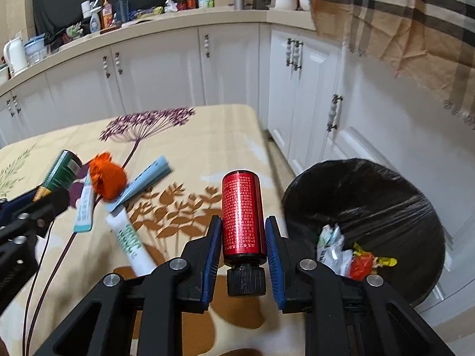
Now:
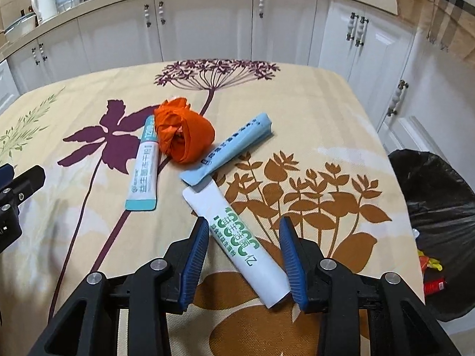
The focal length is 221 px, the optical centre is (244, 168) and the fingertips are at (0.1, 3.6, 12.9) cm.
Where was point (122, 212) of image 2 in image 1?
[71, 233]
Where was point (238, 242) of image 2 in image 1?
[129, 244]
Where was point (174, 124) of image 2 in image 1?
[97, 172]
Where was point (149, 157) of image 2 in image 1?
[88, 196]
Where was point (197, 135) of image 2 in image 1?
[111, 178]
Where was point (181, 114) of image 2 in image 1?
[100, 165]
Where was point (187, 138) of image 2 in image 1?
[105, 181]
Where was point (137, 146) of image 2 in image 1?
[82, 189]
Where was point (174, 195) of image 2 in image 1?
[102, 220]
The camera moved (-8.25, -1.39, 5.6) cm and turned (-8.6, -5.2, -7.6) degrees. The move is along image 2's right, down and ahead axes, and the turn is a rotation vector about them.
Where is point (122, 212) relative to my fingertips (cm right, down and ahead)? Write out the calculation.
In image 1: (71, 233)
Lens distortion: too large to triangulate
Depth ~ 13.8 cm
Right of the camera ~ -8.7 cm
Down from the camera ~ 3.1 cm
From the fingertips = (right, down, depth) - fingertips = (-8.7, 3.1, 13.8) - (0.1, 3.6, 12.9) = (-8.8, -0.5, 0.9) cm
If I closed now, would that point be between the fingertips? no
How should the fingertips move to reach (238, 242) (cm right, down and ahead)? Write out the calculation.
In image 1: (129, 244)
Lens distortion: too large to triangulate
Depth ~ 11.6 cm
Right of the camera = (x - centre x) * depth / focal length = (238 - 244) * 11.6 / 221 = -0.3 cm
Down from the camera = (y - centre y) * depth / focal length = (242 - 168) * 11.6 / 221 = 3.9 cm
From the fingertips = (right, down, depth) - fingertips = (-0.3, 3.9, 11.6) - (0.1, 3.6, 12.9) = (-0.4, 0.3, -1.3) cm
If I closed now, would that point be between the fingertips? yes
